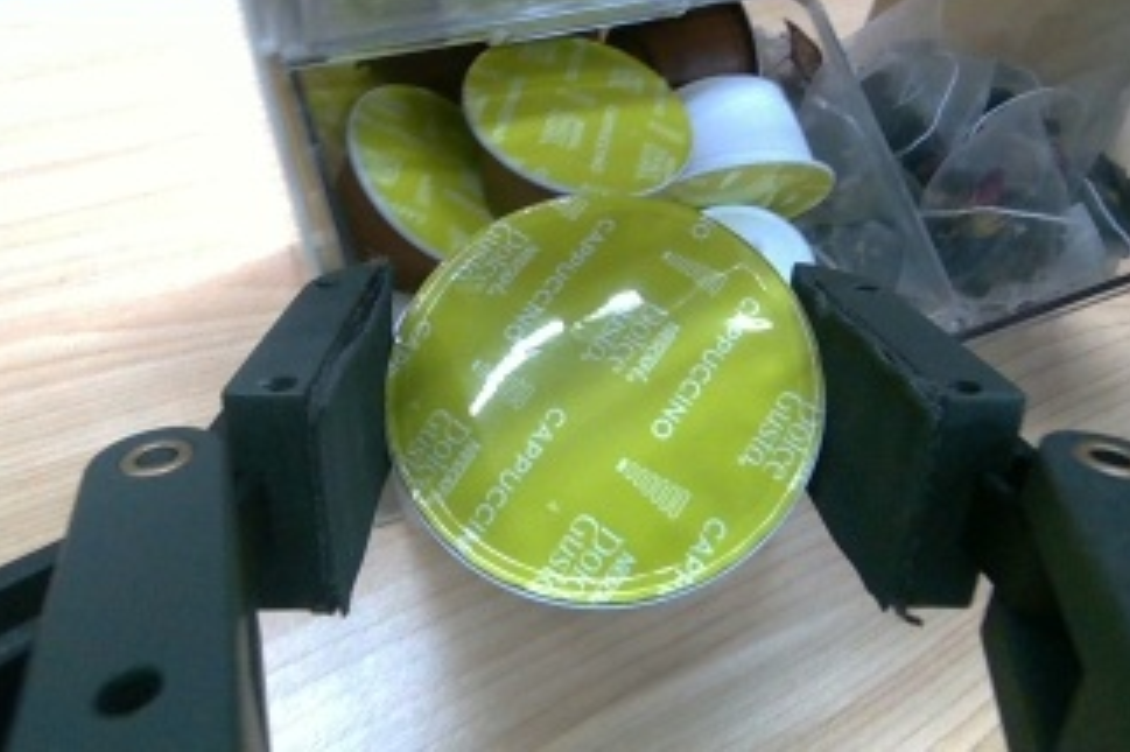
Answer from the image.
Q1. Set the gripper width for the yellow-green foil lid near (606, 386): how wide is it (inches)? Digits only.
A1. 1.9

